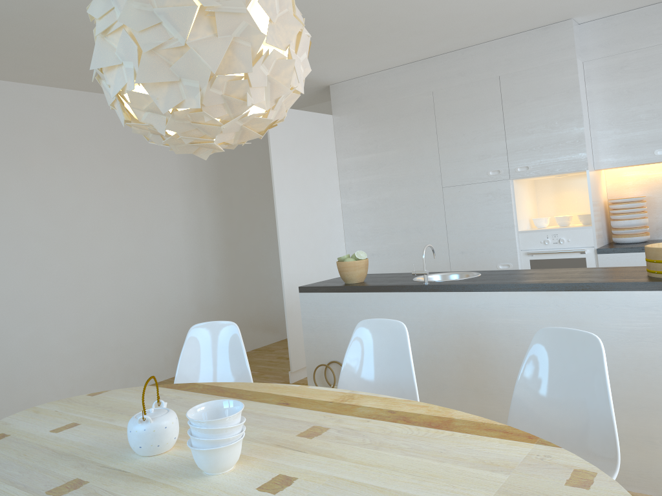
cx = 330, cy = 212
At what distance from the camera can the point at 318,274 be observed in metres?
5.28

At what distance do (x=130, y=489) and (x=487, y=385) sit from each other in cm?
203

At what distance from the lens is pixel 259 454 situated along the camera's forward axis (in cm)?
159

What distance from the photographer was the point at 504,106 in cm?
466

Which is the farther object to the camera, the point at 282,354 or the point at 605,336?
the point at 282,354

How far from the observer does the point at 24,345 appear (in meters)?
4.45

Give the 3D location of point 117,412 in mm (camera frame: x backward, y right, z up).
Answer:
(-2107, -787, -739)

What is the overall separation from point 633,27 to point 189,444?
14.1 feet

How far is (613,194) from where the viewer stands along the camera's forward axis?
187 inches

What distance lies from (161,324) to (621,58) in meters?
4.57

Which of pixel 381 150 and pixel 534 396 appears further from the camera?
pixel 381 150

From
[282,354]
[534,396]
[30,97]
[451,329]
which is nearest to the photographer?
[534,396]

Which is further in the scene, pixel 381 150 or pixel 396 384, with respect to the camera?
pixel 381 150

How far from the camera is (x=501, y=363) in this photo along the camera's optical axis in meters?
2.92

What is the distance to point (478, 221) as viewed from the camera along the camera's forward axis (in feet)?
15.9

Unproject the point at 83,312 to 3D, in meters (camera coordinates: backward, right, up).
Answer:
(-4.86, -2.10, -0.85)

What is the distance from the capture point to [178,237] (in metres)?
5.72

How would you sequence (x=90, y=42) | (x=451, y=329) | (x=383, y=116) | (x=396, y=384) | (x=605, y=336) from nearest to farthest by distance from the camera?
(x=396, y=384)
(x=605, y=336)
(x=451, y=329)
(x=90, y=42)
(x=383, y=116)

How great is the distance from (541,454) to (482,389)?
1.63 m

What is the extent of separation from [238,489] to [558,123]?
387 cm

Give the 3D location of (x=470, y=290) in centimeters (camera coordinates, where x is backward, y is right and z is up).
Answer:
(-300, 73, -41)

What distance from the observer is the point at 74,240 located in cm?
485

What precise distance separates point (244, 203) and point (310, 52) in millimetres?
2417
